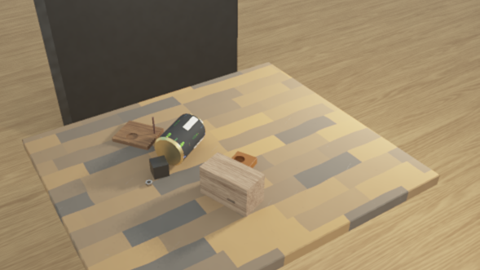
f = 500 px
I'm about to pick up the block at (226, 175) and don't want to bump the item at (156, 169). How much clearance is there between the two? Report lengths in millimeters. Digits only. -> 86
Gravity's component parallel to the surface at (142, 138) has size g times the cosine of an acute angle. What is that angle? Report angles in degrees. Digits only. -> 89
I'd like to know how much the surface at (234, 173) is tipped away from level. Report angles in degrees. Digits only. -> 0
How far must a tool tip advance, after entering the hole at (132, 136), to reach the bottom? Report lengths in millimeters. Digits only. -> 4
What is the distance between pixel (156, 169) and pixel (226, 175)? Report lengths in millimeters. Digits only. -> 167
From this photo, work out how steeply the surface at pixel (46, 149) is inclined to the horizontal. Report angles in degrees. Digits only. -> 0
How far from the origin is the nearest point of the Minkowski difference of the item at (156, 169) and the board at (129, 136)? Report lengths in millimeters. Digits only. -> 73
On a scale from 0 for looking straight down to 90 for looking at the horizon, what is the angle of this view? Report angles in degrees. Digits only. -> 54
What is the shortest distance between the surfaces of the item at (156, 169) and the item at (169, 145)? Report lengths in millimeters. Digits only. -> 7
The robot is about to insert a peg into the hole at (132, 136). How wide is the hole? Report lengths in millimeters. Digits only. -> 28
